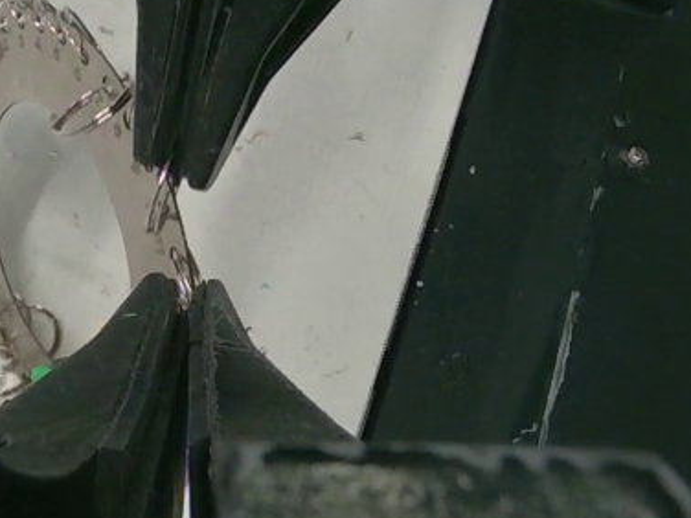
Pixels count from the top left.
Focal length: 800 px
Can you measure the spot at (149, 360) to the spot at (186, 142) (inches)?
2.8 inches

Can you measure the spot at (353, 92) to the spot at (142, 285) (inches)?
9.1 inches

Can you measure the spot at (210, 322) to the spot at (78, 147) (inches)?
8.5 inches

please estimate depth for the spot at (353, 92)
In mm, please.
347 millimeters

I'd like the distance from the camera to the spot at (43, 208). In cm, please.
29.5 centimeters

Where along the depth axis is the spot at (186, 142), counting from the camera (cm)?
15.9 centimeters

